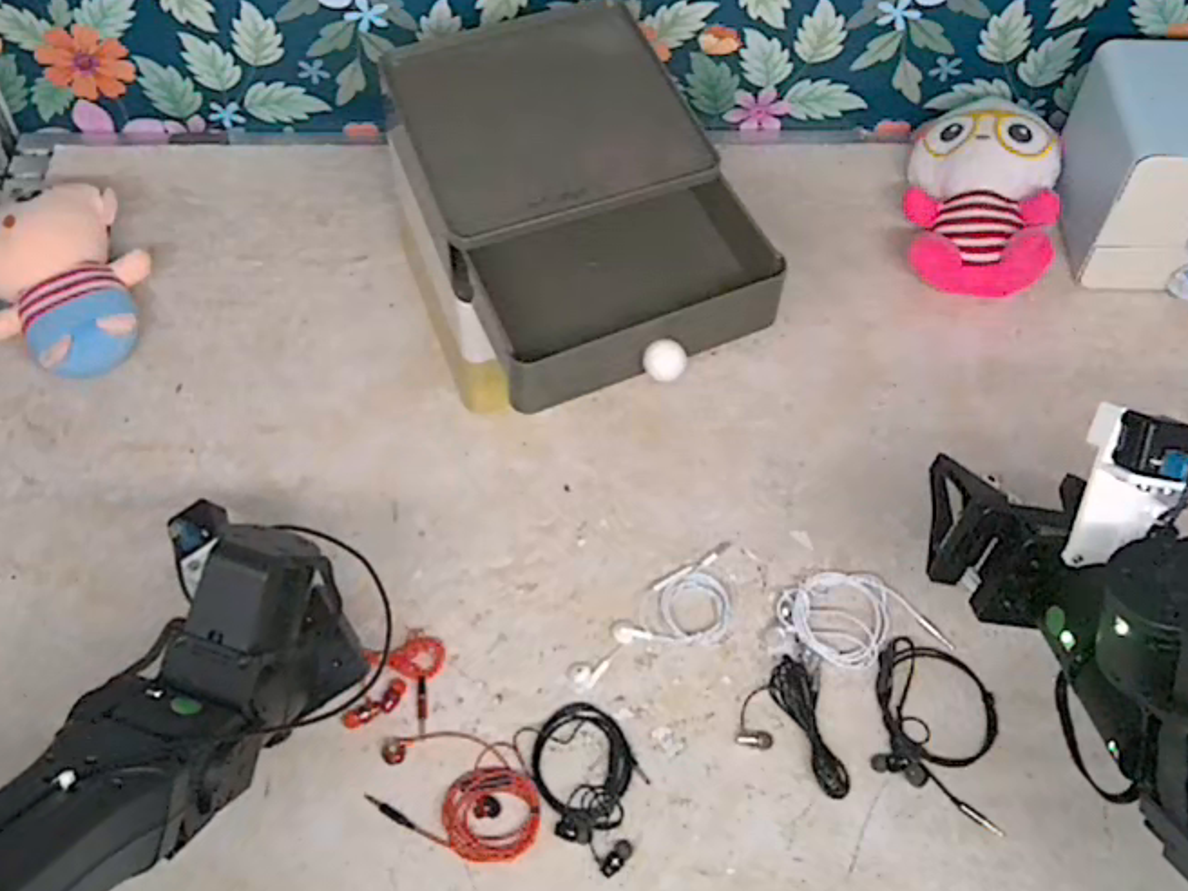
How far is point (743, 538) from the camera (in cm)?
97.5
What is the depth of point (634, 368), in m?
0.87
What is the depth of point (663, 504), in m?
0.99
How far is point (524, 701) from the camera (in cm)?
90.2
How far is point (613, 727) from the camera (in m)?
0.88
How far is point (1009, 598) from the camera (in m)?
0.74
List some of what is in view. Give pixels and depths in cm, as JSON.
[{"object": "white blue mini drawer cabinet", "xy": [1187, 169], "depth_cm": 100.8}, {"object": "pink pig plush toy", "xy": [42, 249], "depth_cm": 105.7}]
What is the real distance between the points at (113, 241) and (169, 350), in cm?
10.2
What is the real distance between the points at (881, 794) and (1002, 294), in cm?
41.9
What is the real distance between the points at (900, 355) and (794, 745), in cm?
33.8
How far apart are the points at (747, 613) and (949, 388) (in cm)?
26.4
